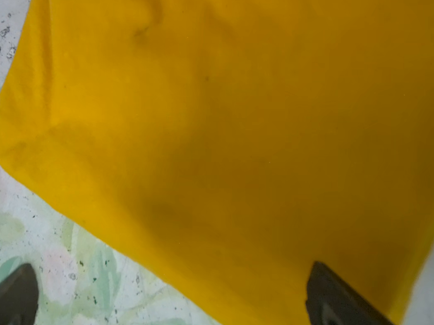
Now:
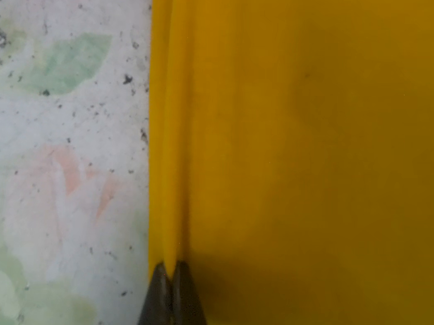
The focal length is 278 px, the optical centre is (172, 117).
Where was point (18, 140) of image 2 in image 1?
out of view
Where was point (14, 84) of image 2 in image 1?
out of view
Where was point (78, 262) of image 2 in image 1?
[14, 202]
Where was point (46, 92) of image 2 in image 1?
out of view
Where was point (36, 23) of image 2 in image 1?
out of view
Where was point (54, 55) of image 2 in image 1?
out of view
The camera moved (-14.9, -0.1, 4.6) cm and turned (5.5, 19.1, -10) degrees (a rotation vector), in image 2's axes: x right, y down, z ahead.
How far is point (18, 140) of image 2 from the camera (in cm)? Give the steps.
Same point in image 1: out of view, so can't triangulate
Depth by eye ≈ 10.3 cm
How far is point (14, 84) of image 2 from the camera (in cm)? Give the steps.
Same point in image 1: out of view, so can't triangulate
Depth by eye ≈ 10.4 cm
